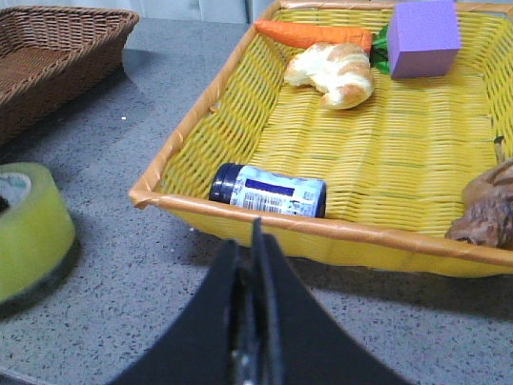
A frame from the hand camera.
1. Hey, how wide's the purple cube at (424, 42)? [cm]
Around 7.3 cm across.
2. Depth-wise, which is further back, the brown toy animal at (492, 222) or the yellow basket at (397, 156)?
The yellow basket sits farther back.
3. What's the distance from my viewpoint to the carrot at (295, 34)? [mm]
529 mm.
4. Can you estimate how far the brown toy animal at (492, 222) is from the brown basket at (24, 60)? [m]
roughly 0.618 m
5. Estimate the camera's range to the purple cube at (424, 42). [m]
It's 0.482 m away.
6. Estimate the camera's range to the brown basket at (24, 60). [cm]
66.9 cm from the camera.
